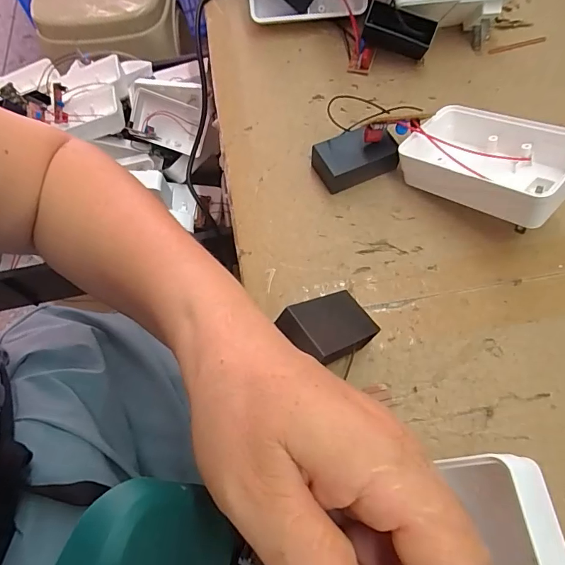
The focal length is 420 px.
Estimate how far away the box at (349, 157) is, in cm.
26.5
